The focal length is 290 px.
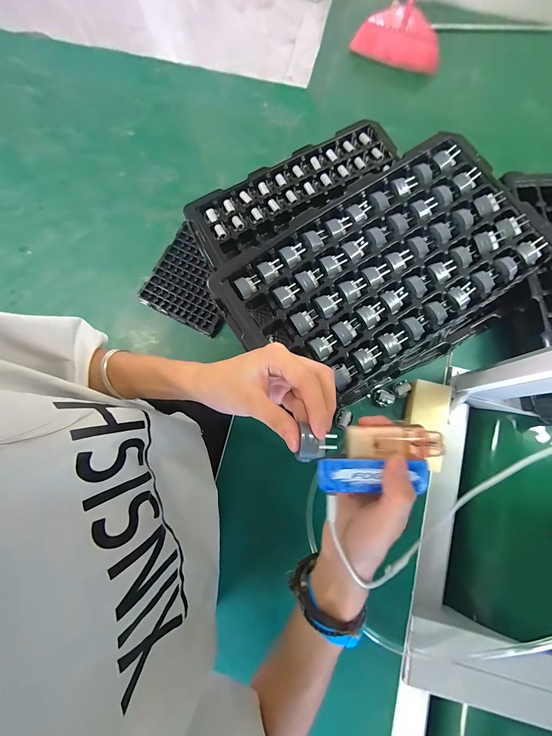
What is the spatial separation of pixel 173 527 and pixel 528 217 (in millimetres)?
511

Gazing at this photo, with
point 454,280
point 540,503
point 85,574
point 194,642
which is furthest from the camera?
point 540,503

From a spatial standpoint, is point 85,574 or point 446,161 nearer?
point 85,574

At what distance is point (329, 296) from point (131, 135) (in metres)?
1.80

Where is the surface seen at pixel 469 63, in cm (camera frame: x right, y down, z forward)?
(90.8, -141.9, 138.8)

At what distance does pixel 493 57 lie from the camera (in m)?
1.35

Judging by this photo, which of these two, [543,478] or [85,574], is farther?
[543,478]

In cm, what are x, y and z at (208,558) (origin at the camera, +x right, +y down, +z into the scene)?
(-8.1, 23.1, 34.8)

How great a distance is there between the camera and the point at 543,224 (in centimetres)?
32.5

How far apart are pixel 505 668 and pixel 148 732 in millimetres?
427

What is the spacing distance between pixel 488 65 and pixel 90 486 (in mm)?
2181

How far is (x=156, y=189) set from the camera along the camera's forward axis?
5.058ft

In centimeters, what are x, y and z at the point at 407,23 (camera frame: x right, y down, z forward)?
(63.7, -165.6, 144.4)

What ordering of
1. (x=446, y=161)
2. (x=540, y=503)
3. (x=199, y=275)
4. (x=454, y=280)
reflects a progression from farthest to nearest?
(x=199, y=275) > (x=540, y=503) > (x=446, y=161) > (x=454, y=280)

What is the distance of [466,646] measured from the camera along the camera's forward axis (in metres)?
0.34

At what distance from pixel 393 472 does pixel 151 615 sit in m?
0.22

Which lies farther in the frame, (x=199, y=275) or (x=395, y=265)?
(x=199, y=275)

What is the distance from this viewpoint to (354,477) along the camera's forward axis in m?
0.21

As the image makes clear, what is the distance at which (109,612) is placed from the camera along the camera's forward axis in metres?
0.19

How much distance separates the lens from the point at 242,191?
0.49 metres

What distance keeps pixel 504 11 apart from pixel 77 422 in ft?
8.42

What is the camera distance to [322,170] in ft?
1.60

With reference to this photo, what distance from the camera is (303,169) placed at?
49.9 cm
